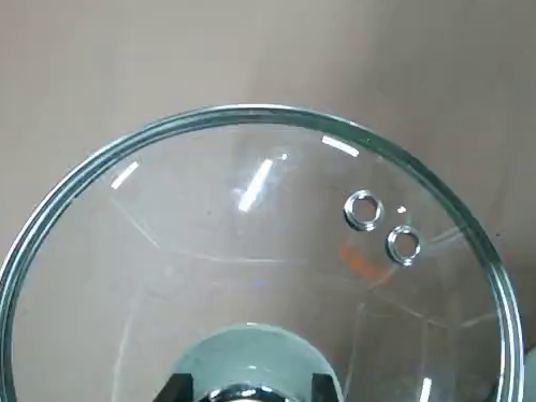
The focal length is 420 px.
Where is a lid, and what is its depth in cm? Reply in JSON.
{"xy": [219, 218], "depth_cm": 20.5}
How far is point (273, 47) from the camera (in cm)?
39.2
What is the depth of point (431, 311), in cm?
19.2
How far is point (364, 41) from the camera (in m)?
0.389
